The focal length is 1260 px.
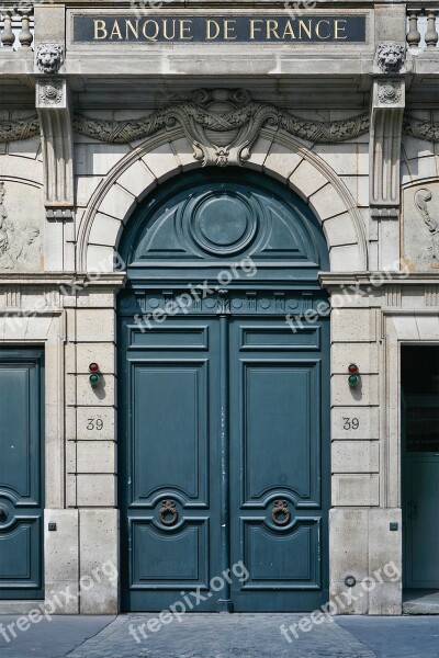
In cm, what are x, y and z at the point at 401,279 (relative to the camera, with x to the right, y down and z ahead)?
(221, -61, 1534)

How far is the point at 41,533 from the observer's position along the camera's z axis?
15.4 metres

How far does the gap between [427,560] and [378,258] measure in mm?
3850

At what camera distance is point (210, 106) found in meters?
15.5

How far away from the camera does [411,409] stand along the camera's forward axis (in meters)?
15.9

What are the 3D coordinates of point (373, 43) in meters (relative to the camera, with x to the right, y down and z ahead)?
(1.85, -3.43, 15.12)

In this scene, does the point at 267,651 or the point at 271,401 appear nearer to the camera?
the point at 267,651

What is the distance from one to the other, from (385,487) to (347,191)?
3646 mm

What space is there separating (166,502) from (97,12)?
602 cm

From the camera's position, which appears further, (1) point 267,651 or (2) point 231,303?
(2) point 231,303

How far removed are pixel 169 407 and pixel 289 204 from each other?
116 inches

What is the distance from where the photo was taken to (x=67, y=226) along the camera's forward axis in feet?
50.6

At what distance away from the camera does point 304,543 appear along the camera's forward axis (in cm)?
1551

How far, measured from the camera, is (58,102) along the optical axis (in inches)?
590

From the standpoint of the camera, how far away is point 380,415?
15.3 meters

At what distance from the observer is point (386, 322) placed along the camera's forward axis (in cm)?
1539

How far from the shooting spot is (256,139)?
15.5m

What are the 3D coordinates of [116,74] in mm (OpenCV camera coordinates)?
(-1220, -3034, 14969)

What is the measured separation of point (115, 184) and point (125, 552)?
4529 mm

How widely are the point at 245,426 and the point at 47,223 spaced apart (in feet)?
11.4
